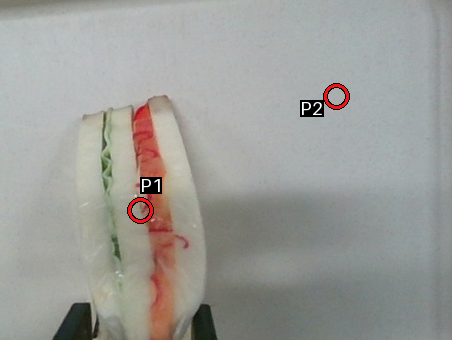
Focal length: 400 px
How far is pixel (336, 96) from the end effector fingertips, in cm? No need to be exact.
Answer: 15 centimeters
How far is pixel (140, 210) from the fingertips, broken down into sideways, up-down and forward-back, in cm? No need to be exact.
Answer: 0 centimeters left, then 5 centimeters up, then 1 centimeter forward
